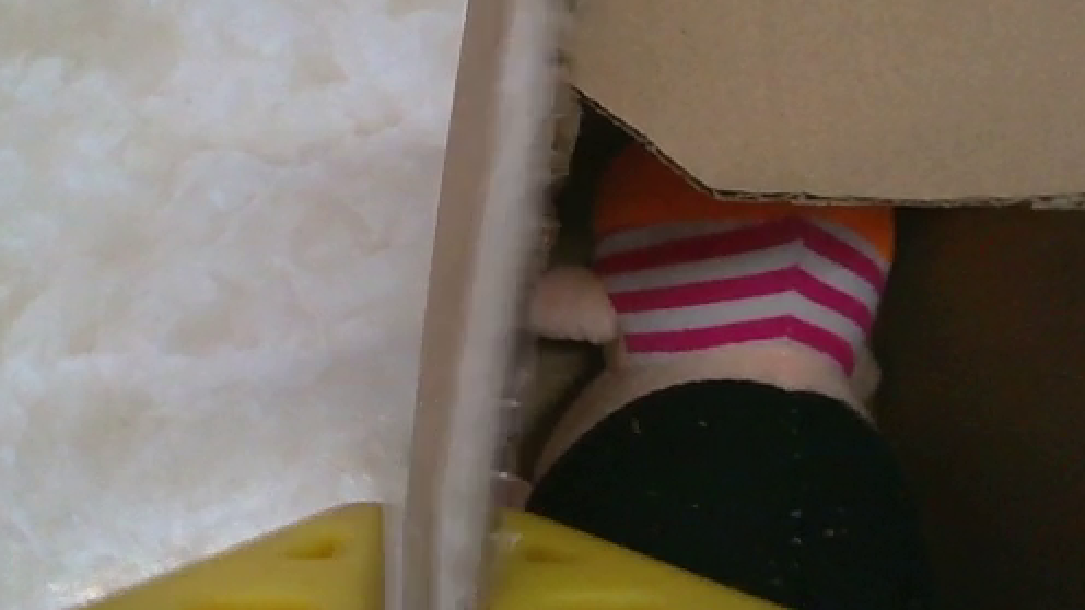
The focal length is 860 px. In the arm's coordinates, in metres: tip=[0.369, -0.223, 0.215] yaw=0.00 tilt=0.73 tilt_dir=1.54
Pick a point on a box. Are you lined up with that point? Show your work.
Box: at (882, 18)
Where the gripper would land if lowered vertically: (413, 503)
Offset right in the picture ≈ 0.075 m
Offset up in the picture ≈ 0.080 m
Picture right, in the arm's axes = (cos(yaw), sin(yaw)) = (cos(0.00), sin(0.00)) = (1.000, 0.000)
Picture up, in the arm's axes = (-sin(yaw), cos(yaw)) = (0.000, 1.000)
Move = offset right × picture right + offset up × picture up = 0.075 × (1.000, 0.000) + 0.080 × (0.000, 1.000) = (0.075, 0.080) m
New position = tip + move = (0.369, -0.223) + (0.075, 0.080) = (0.444, -0.143) m
Length of the move = √(0.075² + 0.080²) = 0.110 m
Lined up (within 0.02 m)? 0.110 ≥ 0.02, so no
